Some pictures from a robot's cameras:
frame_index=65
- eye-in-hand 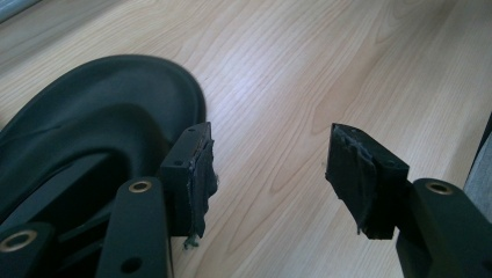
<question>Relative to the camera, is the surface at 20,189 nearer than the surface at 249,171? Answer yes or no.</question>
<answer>yes</answer>
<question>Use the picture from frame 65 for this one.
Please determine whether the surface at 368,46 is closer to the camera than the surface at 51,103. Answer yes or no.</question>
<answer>no</answer>
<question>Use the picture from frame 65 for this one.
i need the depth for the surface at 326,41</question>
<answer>about 0.237 m</answer>
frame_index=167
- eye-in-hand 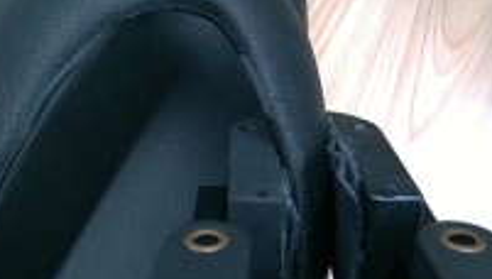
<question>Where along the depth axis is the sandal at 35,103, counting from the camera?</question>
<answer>about 0.081 m</answer>
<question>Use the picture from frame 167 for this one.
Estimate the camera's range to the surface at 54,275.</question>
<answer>about 0.123 m</answer>
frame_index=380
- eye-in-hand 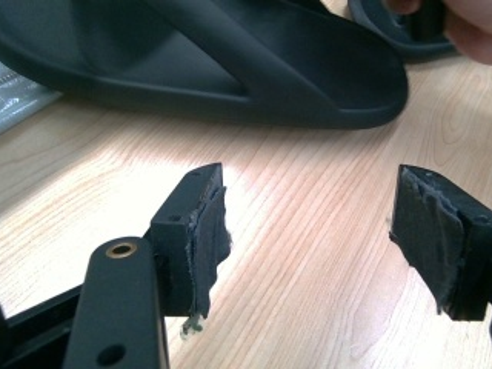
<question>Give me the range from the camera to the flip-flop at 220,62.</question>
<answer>about 0.205 m</answer>
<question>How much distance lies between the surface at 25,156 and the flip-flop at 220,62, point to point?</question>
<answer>about 0.124 m</answer>
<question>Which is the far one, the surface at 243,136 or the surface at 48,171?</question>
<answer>the surface at 243,136</answer>
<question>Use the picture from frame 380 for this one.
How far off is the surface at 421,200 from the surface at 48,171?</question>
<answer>about 0.195 m</answer>
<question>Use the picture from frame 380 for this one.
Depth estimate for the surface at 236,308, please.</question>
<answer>about 0.185 m</answer>
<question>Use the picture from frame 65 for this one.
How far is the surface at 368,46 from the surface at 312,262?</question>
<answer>about 0.203 m</answer>
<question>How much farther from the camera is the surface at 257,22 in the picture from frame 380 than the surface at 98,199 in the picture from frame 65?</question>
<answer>0.122 m</answer>
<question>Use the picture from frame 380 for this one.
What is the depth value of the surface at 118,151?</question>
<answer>about 0.213 m</answer>
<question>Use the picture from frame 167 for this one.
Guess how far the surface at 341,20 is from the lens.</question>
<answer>about 0.211 m</answer>
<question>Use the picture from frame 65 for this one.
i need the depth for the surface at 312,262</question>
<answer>about 0.169 m</answer>
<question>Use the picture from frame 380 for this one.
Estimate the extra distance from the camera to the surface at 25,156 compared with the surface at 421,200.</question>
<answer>about 0.113 m</answer>
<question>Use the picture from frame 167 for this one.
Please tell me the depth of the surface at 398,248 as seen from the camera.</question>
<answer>about 0.076 m</answer>
